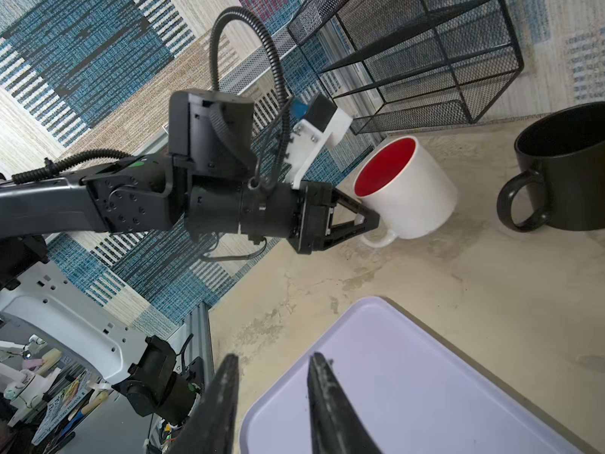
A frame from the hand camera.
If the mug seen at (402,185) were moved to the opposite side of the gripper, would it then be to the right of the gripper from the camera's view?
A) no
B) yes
A) no
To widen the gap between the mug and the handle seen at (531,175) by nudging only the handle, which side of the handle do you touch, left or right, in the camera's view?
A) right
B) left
B) left
